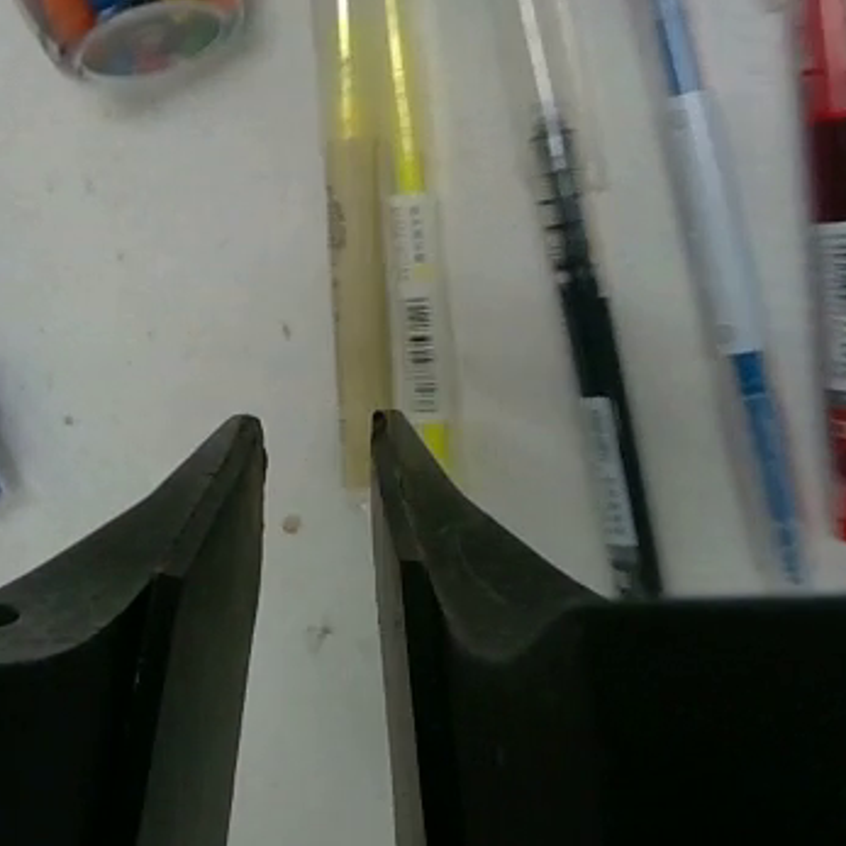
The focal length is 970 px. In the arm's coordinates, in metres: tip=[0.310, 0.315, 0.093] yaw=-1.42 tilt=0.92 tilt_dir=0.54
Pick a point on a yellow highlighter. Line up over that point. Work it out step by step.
Yellow highlighter: pixel (342, 20)
Where the gripper would land: (461, 385)
Offset right in the picture ≈ -0.025 m
Offset up in the picture ≈ 0.078 m
Picture right, in the arm's axes = (cos(yaw), sin(yaw)) = (cos(-1.42), sin(-1.42)) = (0.150, -0.989)
Picture up, in the arm's axes = (-sin(yaw), cos(yaw)) = (0.989, 0.150)
Move = offset right · picture right + offset up · picture up = -0.025 · (0.150, -0.989) + 0.078 · (0.989, 0.150) = (0.073, 0.036) m
Goal = tip + move = (0.310, 0.315) + (0.073, 0.036) = (0.383, 0.351) m
Length of the move = √(0.073² + 0.036²) = 0.081 m
Lined up before the move (within 0.02 m)? 0.081 ≥ 0.02, so no
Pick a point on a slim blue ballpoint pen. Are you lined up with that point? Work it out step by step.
Slim blue ballpoint pen: pixel (705, 193)
Where the gripper would land: (461, 385)
Offset right in the picture ≈ 0.049 m
Offset up in the picture ≈ 0.038 m
Picture right, in the arm's axes = (cos(yaw), sin(yaw)) = (cos(-1.42), sin(-1.42)) = (0.150, -0.989)
Picture up, in the arm's axes = (-sin(yaw), cos(yaw)) = (0.989, 0.150)
Move = offset right · picture right + offset up · picture up = 0.049 · (0.150, -0.989) + 0.038 · (0.989, 0.150) = (0.045, -0.043) m
Goal = tip + move = (0.310, 0.315) + (0.045, -0.043) = (0.355, 0.272) m
Length of the move = √(0.045² + (-0.043)²) = 0.062 m
Lined up (within 0.02 m)? 0.062 ≥ 0.02, so no
